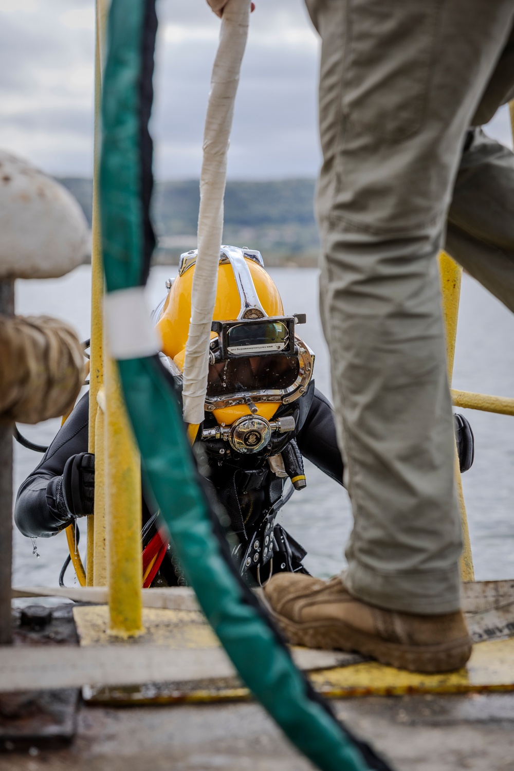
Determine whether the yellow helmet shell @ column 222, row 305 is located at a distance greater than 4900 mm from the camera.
Nope

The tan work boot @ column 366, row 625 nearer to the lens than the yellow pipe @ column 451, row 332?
Yep

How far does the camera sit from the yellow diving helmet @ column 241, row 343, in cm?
~279.5 cm

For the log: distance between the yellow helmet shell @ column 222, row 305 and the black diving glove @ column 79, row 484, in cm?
~57.0 cm

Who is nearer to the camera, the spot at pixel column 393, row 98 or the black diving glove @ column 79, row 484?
The spot at pixel column 393, row 98

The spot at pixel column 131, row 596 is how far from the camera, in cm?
~169.0 cm

